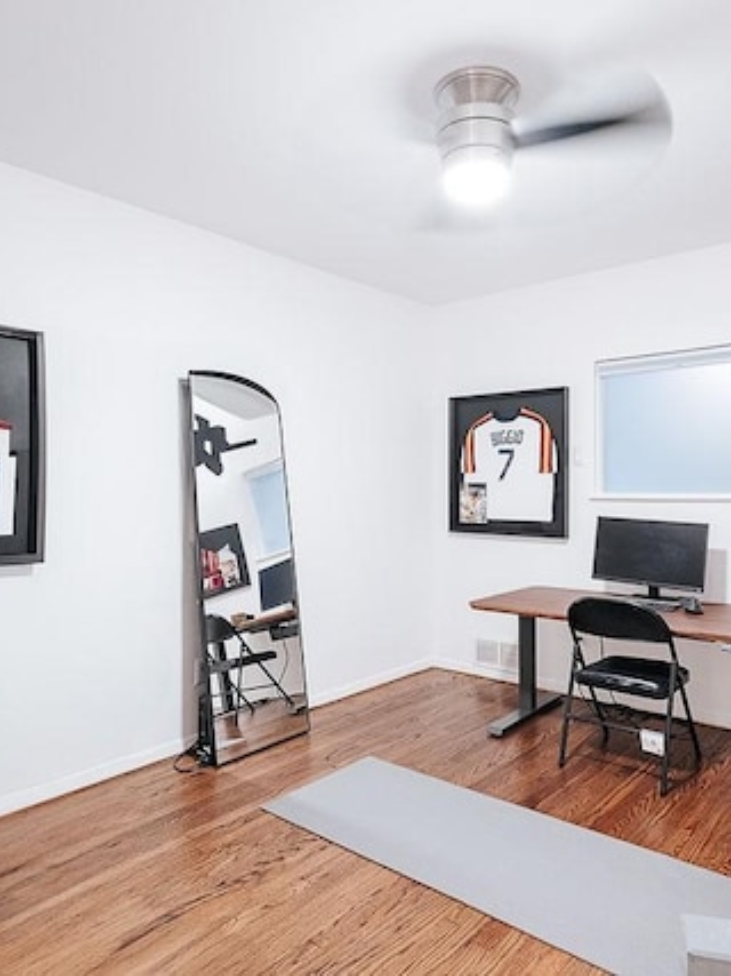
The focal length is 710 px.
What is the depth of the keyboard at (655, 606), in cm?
358.6
